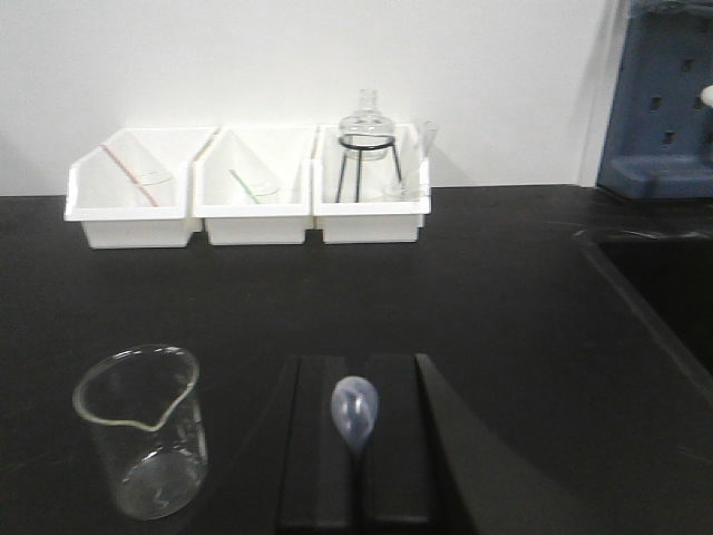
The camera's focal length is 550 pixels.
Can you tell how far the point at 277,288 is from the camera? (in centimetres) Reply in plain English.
I'd say 66.3 cm.
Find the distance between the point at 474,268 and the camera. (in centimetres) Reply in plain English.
Roughly 70.3 cm.
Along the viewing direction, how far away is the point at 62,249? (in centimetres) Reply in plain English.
That's 75.9 cm.
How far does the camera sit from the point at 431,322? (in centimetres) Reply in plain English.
Close to 59.7 cm.
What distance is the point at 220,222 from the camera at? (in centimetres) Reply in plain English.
Its depth is about 74.0 cm.
